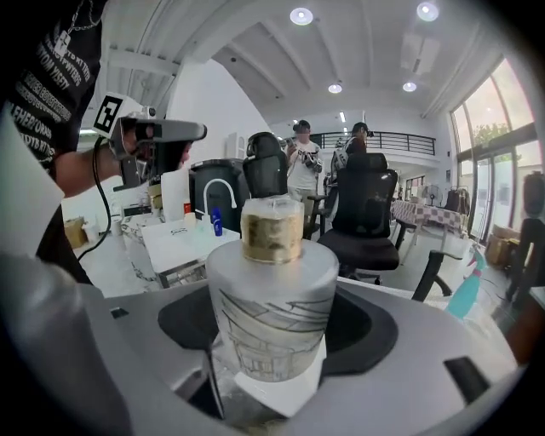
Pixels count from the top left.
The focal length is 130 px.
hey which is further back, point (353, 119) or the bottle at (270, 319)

Out of point (353, 119) and the bottle at (270, 319), the one further from the camera is point (353, 119).

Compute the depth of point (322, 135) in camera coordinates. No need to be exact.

The distance from the camera to point (322, 135) is 17ft.

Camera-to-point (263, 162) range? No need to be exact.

The camera sees point (263, 162) at a depth of 3ft.

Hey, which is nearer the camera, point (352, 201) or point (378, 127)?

Looking at point (352, 201) and point (378, 127), the camera sits closer to point (352, 201).

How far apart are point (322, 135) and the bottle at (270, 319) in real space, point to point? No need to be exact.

The 3D distance between point (322, 135) and the bottle at (270, 319) comes to 23ft.

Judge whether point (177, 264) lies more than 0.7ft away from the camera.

yes

